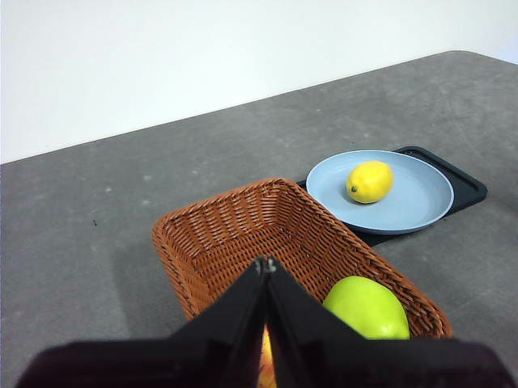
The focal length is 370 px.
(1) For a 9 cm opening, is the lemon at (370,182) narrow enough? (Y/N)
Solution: Y.
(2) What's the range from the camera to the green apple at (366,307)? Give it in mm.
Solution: ~304 mm.
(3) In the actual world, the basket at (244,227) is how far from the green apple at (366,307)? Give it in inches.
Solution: ~8.8 in.
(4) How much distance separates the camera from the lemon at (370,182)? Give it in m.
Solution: ~0.501 m.
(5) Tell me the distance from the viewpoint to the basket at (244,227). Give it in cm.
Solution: ~49.3 cm.
